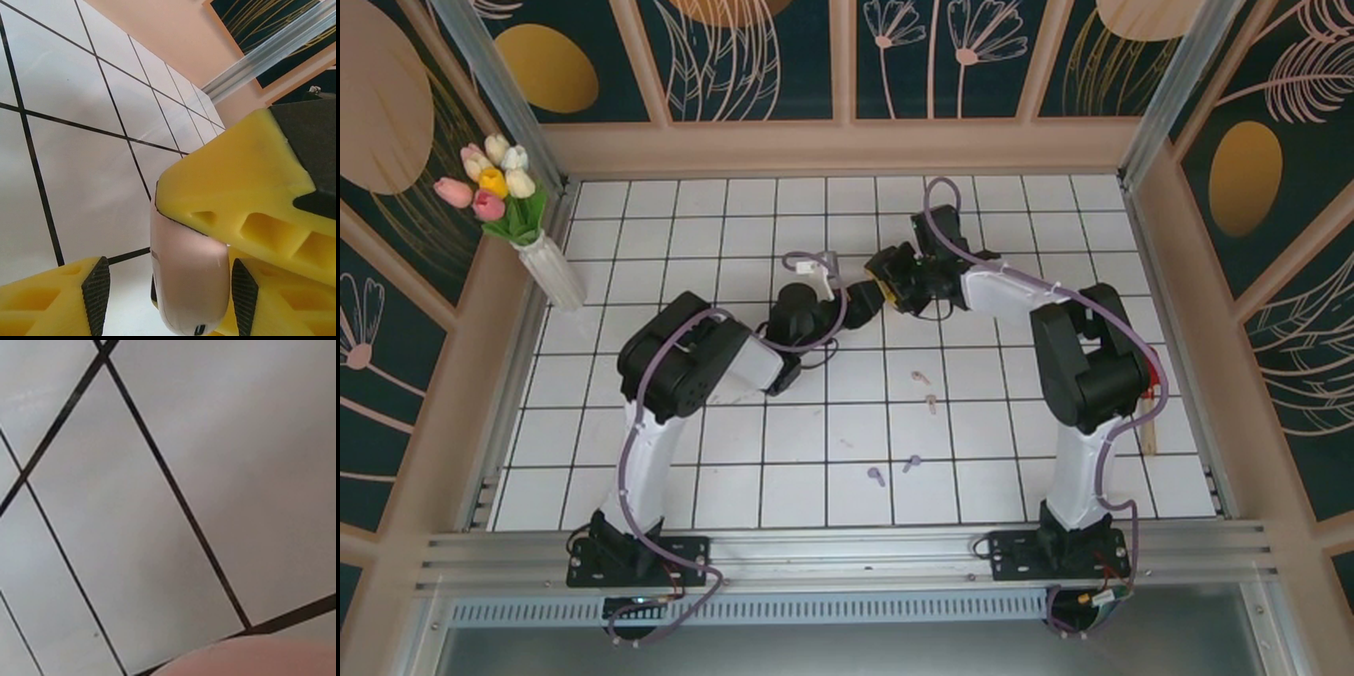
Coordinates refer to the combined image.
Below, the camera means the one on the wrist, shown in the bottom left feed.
Q: Depth of the surface at (70, 371) from the viewer, in centimetres? Digits only.
A: 23.6
Q: The surface at (166, 459) to the surface at (70, 371), how far, in centimetres? Digits only.
A: 5.4
Q: Give me the range from the camera to the surface at (335, 675). In centimetres, please. Digits only.
A: 8.4
Q: How far is the surface at (60, 658) away from the surface at (223, 385), in centimetres? Digits only.
A: 20.8
Q: What's the depth to the surface at (223, 385), in centimetres? Digits only.
A: 17.6
Q: Tell me if the surface at (166, 459) is farther away than the surface at (32, 358).
A: nope
Q: Which one is less deep in the scene, the surface at (60, 658) or the surface at (60, 367)?
A: surface at (60, 367)
